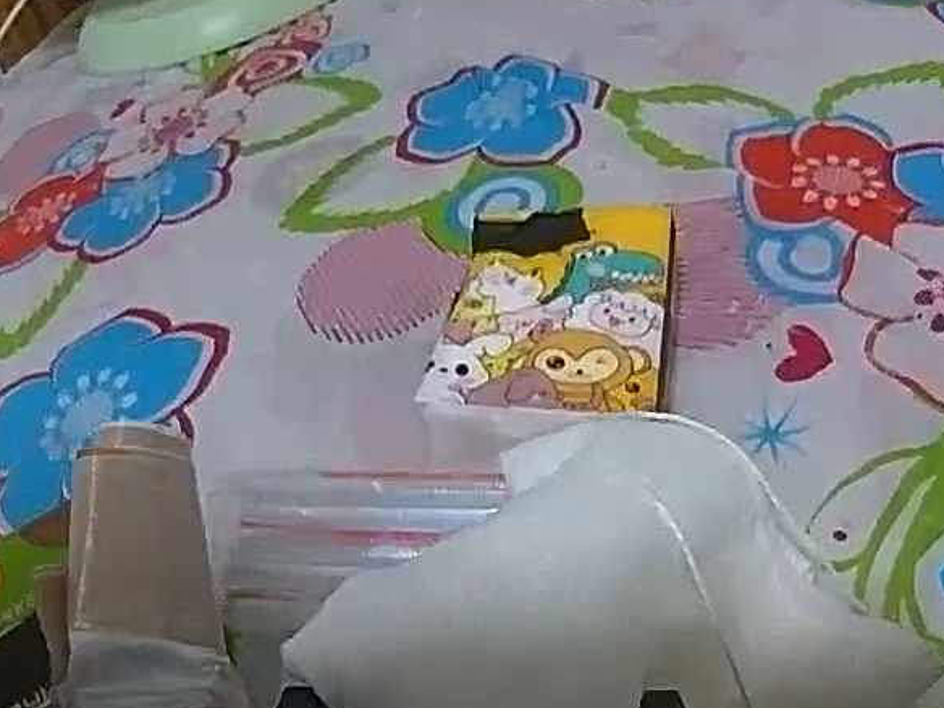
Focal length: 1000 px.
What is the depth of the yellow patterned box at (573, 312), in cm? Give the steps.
Physical span: about 4.9 cm
Endpoints: (451, 309), (666, 316)
Span in pixels = sqrt((666 - 451)^2 + (316 - 309)^2) = 215 px
Depth = focal length * physical span / span in pixels = 1000 * 4.9 / 215 = 22.8 cm
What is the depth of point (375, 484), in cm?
20.0
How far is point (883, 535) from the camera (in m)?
0.191
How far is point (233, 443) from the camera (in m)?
0.249
